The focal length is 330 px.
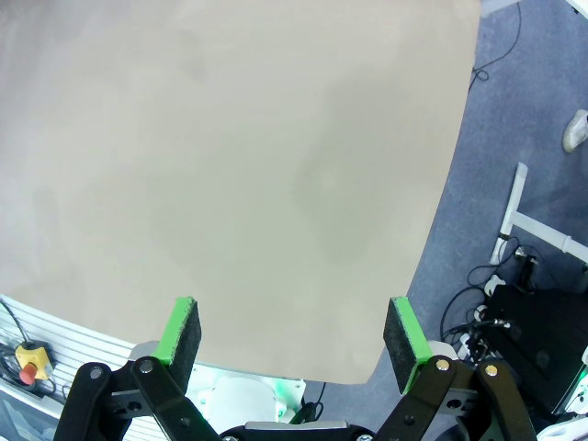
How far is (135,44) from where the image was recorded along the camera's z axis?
333 millimetres

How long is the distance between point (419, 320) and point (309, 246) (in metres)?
1.345

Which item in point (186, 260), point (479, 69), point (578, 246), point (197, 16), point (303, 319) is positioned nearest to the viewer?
point (197, 16)

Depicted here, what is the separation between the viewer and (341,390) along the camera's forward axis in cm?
159.6

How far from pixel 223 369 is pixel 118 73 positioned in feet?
1.824

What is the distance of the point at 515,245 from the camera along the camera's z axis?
144.7cm

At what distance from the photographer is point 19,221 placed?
1.261 feet

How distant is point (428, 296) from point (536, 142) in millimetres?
943

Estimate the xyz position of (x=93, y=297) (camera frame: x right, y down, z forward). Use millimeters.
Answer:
(-296, 102, 425)

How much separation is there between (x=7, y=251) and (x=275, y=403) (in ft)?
1.924

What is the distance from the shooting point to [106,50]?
331mm

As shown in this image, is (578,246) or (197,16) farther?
(578,246)

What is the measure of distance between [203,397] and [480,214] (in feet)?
4.496

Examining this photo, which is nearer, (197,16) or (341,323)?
(197,16)

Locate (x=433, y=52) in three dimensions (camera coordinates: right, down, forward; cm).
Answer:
(17.4, -21.9, 35.4)

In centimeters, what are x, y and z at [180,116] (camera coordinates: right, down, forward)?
(-13.4, -13.1, 36.4)

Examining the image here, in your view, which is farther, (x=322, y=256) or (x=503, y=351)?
(x=503, y=351)

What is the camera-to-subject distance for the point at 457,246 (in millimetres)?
1435

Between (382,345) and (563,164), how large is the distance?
5.377 ft

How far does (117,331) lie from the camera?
44.3 cm

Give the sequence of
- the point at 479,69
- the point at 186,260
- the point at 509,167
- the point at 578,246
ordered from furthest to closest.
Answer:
1. the point at 509,167
2. the point at 479,69
3. the point at 578,246
4. the point at 186,260

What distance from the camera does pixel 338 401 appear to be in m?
1.617

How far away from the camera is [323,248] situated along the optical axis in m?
0.420
